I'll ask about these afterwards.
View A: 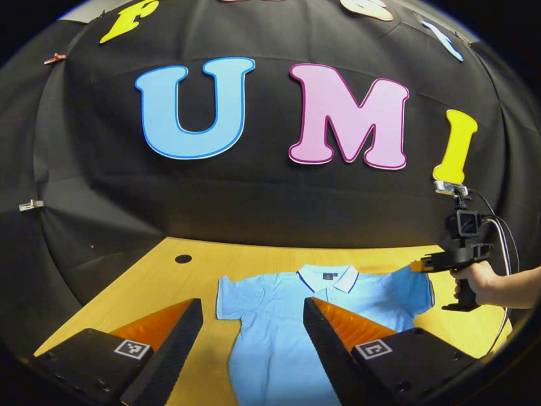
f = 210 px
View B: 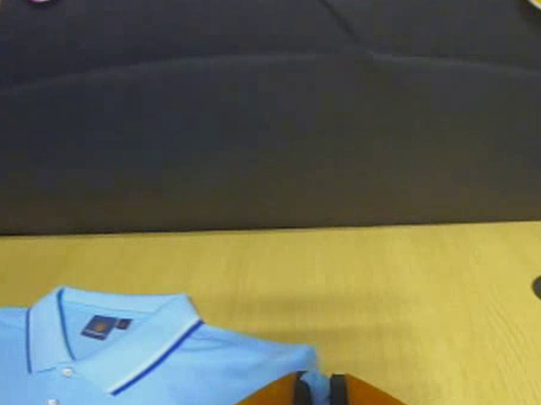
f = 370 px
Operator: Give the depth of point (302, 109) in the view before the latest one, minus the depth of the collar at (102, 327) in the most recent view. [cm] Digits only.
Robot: 17
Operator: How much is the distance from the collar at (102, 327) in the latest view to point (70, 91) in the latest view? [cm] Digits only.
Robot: 24
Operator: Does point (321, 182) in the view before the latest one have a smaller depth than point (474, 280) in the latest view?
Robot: Nope
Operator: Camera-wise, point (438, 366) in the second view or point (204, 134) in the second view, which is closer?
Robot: point (438, 366) in the second view
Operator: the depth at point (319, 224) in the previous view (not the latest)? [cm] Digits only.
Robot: 59
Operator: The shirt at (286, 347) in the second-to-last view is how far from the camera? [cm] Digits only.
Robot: 27
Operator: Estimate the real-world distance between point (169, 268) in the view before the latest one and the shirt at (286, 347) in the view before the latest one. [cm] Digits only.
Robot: 40
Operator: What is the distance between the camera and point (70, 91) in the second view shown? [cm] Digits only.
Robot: 26
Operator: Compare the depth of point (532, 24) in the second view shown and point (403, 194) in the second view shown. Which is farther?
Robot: point (403, 194) in the second view shown
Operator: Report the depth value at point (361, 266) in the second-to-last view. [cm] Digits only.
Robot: 55
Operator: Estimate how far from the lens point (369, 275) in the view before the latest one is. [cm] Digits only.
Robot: 49
